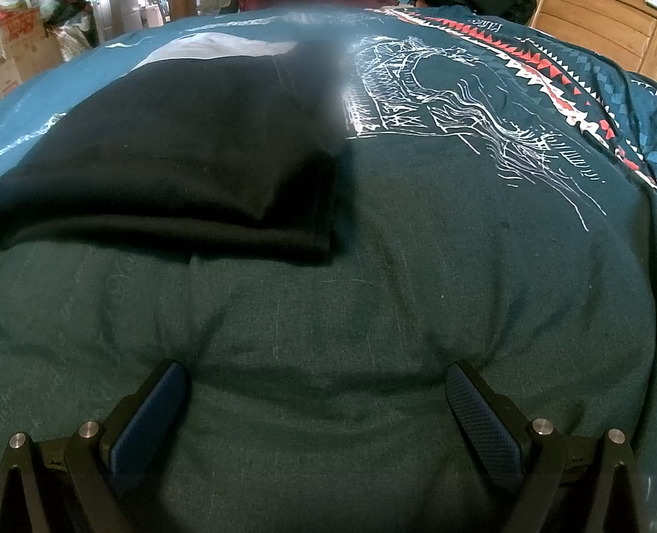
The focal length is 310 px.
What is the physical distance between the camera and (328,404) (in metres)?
0.089

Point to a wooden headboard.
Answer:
(619,28)

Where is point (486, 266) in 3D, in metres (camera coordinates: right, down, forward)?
(0.065, -0.001, 0.117)

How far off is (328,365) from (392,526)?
57mm

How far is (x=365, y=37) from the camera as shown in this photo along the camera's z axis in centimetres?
32.7

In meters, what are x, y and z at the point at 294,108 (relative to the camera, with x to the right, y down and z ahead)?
(-0.018, -0.088, 0.156)

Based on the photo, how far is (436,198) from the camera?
139 millimetres

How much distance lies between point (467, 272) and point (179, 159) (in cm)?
13.4

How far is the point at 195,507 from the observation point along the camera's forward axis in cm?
6.4

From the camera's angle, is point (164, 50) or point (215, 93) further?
point (164, 50)

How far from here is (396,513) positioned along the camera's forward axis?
0.222 ft

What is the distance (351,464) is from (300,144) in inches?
4.99

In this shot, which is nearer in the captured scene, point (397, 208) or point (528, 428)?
point (528, 428)

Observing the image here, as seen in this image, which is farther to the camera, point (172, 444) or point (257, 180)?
point (257, 180)

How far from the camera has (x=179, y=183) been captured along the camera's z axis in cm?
11.6

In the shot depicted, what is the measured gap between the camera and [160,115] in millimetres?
150

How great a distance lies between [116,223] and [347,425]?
12.6cm

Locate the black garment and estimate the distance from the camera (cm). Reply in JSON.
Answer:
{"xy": [160, 153], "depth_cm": 12.8}

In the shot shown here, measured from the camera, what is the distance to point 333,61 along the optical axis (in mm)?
244
